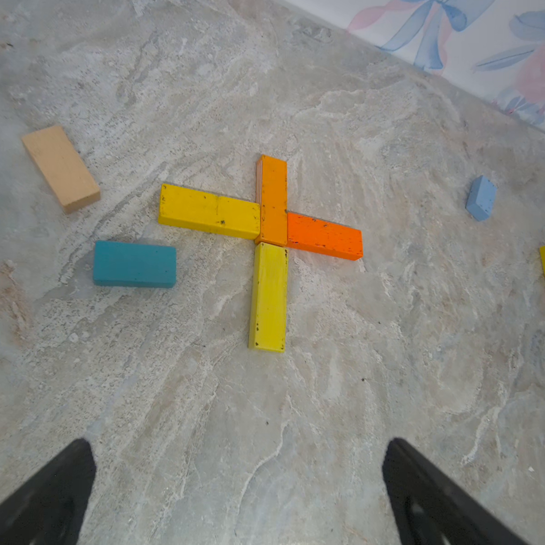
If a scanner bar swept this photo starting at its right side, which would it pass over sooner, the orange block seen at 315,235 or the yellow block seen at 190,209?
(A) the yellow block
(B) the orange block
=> (B) the orange block
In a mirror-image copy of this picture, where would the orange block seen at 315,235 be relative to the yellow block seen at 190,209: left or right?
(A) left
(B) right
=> (A) left
